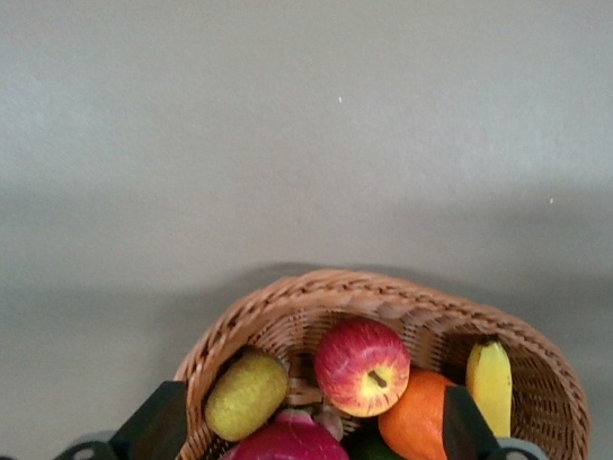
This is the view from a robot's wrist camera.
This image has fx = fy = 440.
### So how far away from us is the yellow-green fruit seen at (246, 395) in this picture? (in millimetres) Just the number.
306

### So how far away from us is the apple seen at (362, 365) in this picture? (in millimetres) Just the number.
309

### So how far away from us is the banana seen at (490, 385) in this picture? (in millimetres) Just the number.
344

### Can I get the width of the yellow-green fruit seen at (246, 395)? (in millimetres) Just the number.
47

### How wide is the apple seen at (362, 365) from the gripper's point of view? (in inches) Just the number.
2.9

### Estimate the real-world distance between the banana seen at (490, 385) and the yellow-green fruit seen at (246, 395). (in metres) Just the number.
0.189

